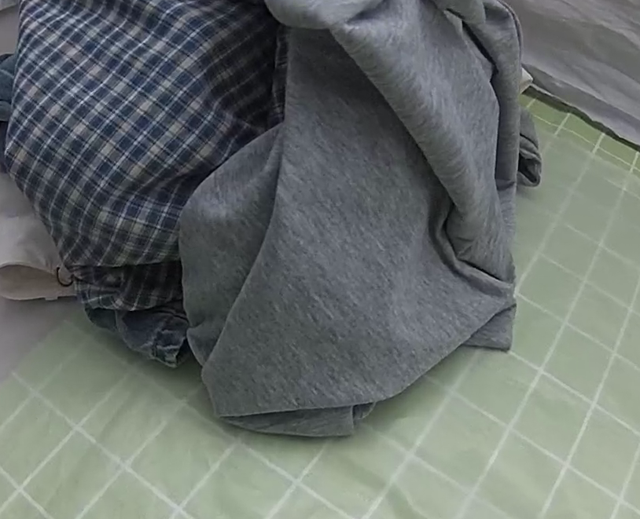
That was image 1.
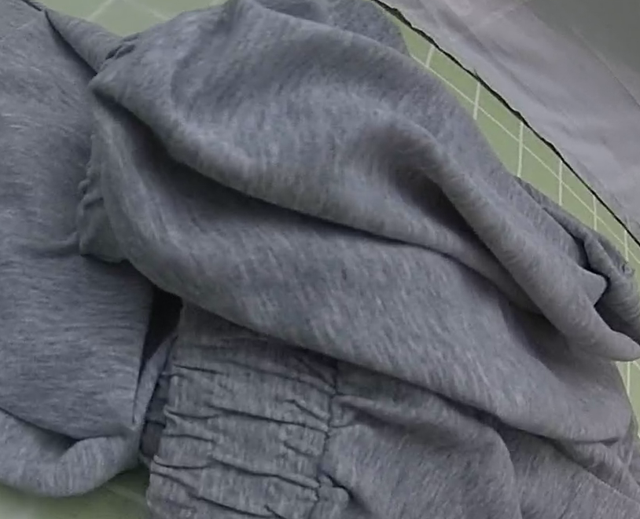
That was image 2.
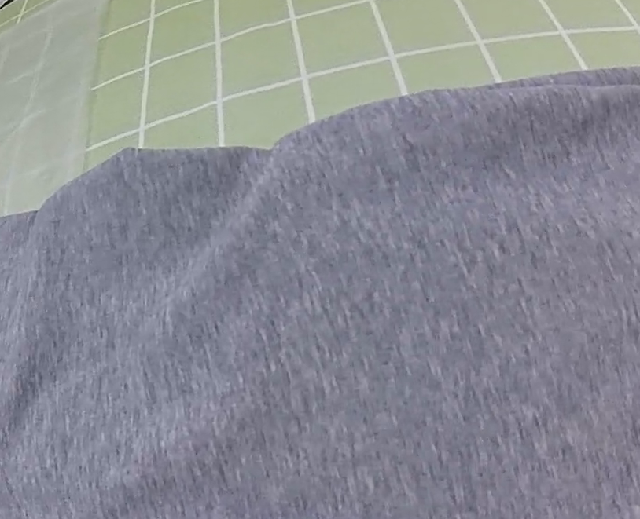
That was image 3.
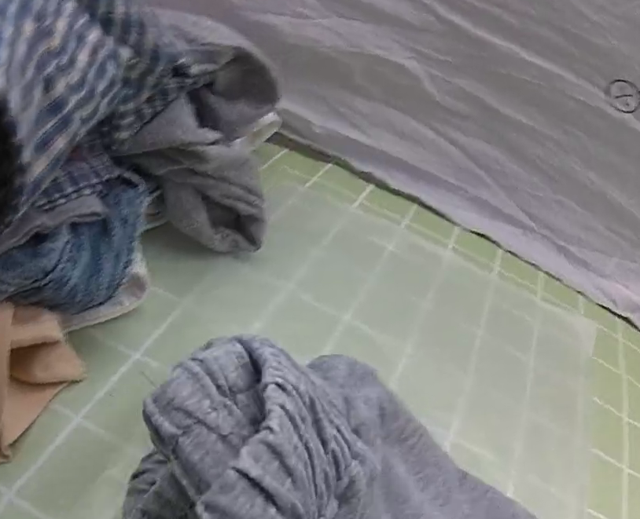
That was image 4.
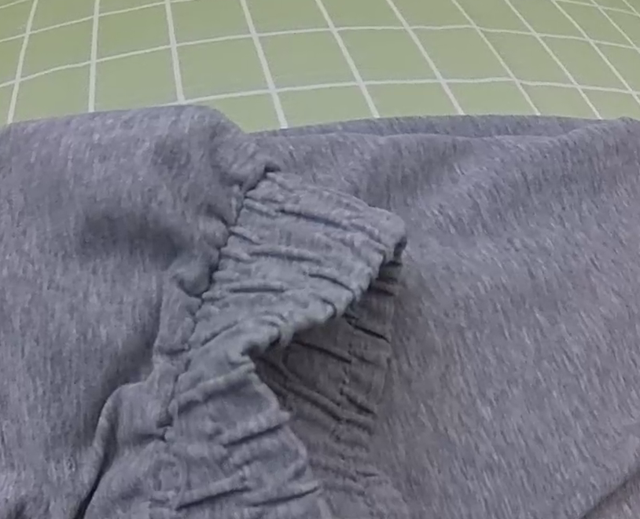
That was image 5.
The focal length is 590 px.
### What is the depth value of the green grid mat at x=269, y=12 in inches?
11.3 in

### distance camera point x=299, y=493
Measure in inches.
4.0 in

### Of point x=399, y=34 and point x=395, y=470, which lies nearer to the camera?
Point x=395, y=470

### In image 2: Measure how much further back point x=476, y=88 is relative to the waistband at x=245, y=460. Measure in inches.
9.0 in

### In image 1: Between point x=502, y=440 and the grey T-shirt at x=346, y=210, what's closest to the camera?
The grey T-shirt at x=346, y=210

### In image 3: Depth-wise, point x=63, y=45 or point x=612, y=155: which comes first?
Point x=612, y=155

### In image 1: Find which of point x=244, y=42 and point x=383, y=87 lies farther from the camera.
Point x=244, y=42

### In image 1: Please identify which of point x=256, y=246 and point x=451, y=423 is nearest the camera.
Point x=256, y=246

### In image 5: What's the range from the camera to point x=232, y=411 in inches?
4.2 in

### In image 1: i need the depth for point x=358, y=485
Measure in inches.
10.8 in

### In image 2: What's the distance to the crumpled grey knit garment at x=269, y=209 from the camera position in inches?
5.4 in

